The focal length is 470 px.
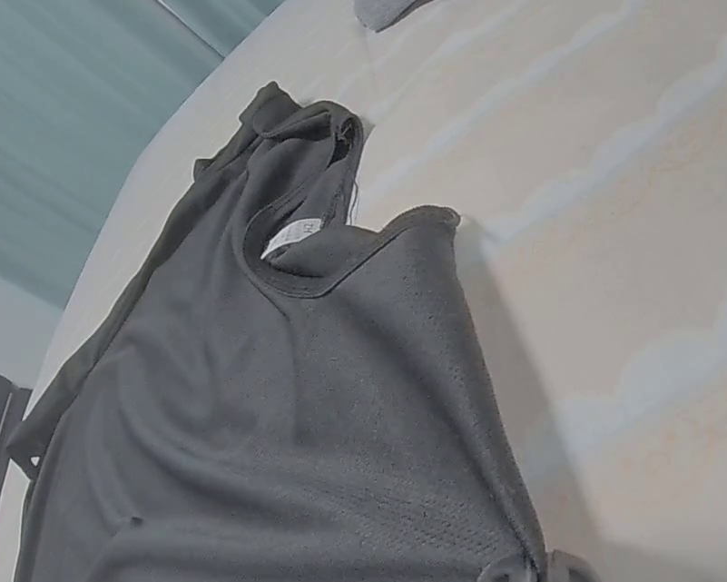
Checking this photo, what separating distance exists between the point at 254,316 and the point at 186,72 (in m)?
1.70

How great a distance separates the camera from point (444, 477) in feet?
0.37

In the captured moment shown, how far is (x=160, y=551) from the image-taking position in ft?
0.68

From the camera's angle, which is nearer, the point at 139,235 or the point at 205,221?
the point at 205,221

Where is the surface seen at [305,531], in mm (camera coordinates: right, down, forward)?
(-22, 75, 143)

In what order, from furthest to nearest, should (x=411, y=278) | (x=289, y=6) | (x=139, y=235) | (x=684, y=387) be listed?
(x=289, y=6)
(x=139, y=235)
(x=411, y=278)
(x=684, y=387)

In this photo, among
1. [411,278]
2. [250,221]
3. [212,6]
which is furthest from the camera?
[212,6]

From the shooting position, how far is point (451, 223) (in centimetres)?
15.3

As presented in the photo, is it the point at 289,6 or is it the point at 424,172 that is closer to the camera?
the point at 424,172

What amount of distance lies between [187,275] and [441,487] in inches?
12.21

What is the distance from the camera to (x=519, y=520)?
90 mm

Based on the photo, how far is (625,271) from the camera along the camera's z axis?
110 millimetres

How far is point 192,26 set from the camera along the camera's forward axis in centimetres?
152.0

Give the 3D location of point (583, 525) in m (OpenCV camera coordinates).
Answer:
(0.046, 0.053, 0.089)

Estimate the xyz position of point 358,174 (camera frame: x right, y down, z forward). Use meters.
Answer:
(-0.004, -0.060, 0.250)

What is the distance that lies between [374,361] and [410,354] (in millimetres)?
18

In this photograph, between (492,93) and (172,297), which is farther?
(172,297)

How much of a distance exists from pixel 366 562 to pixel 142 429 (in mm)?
201

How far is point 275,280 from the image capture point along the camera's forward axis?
8.49 inches

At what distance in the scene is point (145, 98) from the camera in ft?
5.58

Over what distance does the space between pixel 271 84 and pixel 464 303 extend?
31.2 centimetres

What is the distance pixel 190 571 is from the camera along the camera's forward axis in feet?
0.60

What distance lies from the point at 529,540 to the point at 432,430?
4.0 cm
